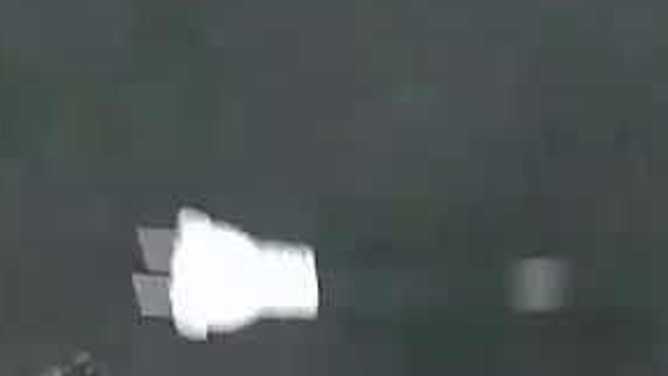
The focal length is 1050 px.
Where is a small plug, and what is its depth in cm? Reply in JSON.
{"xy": [235, 282], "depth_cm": 28.1}
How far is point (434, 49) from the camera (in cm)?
28.4
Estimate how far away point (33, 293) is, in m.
0.267
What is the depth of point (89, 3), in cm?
25.6
